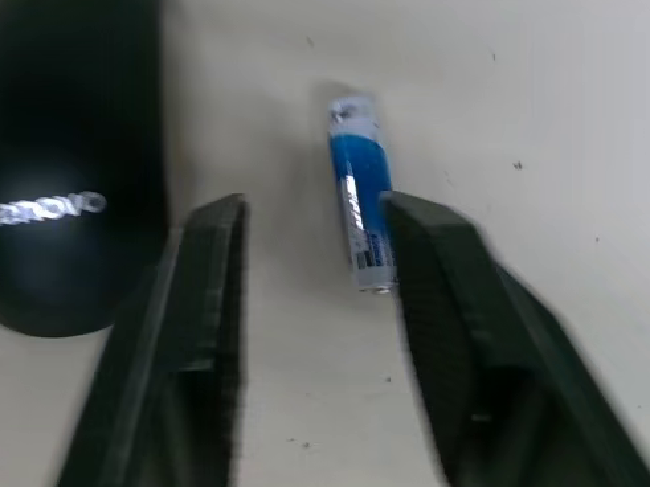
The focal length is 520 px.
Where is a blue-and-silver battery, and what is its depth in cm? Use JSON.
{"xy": [359, 158], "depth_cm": 12.9}
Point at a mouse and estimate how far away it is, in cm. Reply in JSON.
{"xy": [56, 195], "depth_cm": 10.9}
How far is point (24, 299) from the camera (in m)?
0.112
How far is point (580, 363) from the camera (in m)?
0.061
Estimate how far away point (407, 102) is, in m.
0.145
